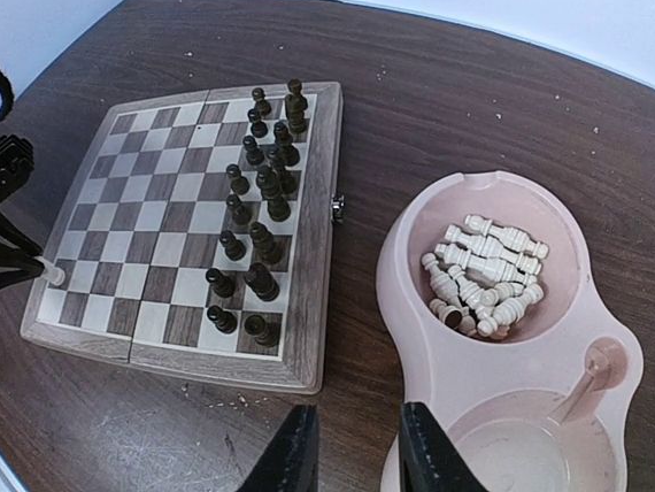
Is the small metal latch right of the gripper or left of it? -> Left.
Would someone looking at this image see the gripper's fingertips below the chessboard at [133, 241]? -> Yes.
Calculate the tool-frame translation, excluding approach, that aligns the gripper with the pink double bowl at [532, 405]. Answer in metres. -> Right 0.109m, down 0.102m.
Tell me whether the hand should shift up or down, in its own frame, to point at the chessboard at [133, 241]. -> Down.
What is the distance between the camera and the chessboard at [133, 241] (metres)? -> 0.299m.
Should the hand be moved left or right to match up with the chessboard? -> Left.
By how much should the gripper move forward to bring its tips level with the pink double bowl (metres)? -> 0.076m.
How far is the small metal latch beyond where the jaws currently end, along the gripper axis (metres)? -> 0.231m.
